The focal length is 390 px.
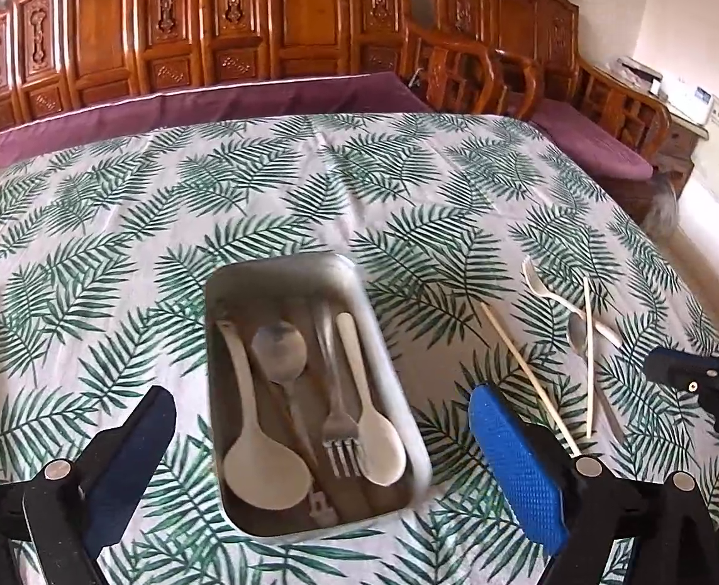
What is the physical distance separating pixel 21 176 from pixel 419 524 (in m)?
0.765

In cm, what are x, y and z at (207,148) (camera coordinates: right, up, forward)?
(-23.0, 22.2, 53.3)

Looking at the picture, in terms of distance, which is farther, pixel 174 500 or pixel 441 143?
pixel 441 143

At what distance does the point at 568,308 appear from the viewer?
378 millimetres

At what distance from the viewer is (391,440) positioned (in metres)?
0.250

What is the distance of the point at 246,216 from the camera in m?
0.429

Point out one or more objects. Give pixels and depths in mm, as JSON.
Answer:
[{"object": "metal tray", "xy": [286, 268], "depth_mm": 319}, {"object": "metal spoon", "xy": [280, 350], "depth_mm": 294}, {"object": "fork", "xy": [338, 419], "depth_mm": 276}]

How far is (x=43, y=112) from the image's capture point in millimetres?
904

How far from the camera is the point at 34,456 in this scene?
0.208 metres

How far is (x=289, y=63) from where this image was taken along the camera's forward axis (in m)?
1.100

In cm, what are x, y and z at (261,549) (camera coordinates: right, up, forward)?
(-6.0, -16.9, 20.8)

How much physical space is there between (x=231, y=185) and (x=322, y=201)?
124mm

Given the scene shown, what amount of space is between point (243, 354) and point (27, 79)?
1.411 metres

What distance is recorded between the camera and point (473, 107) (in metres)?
0.892

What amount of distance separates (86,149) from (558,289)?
758 millimetres

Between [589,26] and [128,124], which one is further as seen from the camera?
[589,26]

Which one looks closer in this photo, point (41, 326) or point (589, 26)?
point (41, 326)

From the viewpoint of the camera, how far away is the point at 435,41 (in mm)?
935
